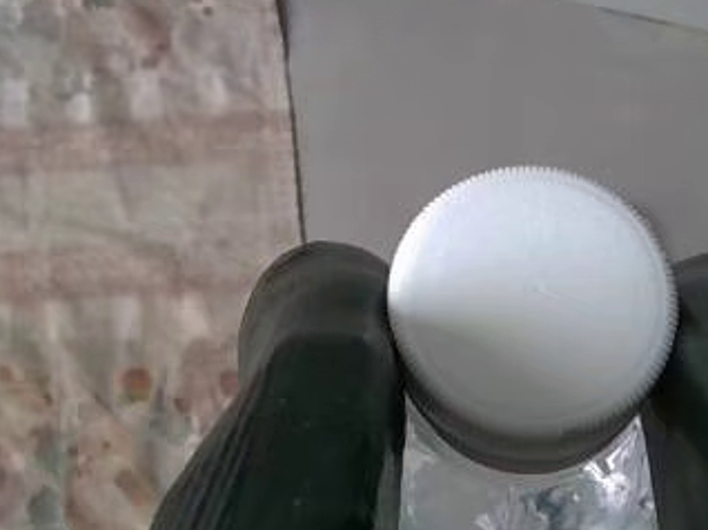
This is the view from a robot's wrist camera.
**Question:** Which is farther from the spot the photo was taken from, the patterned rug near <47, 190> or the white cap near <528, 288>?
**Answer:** the patterned rug

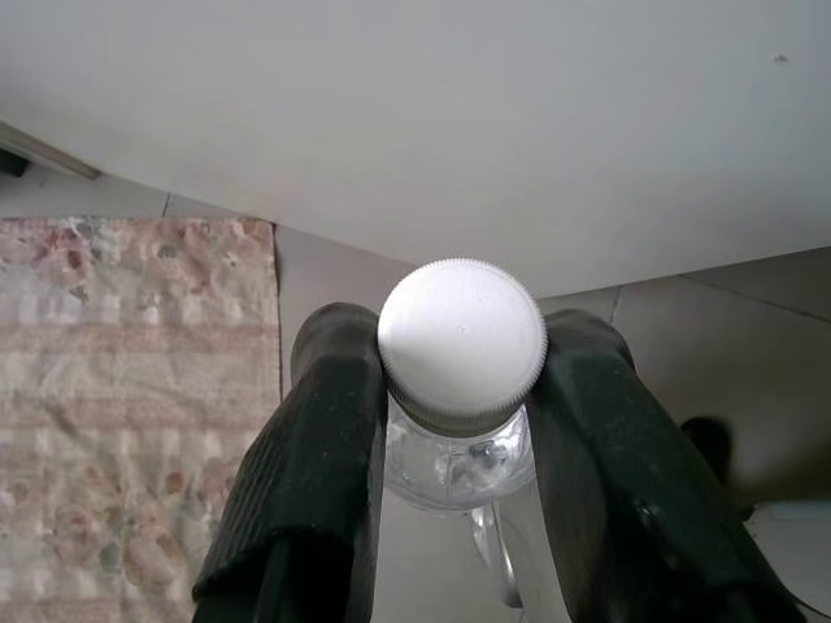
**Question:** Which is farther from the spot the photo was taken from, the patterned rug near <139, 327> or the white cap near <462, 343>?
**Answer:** the patterned rug

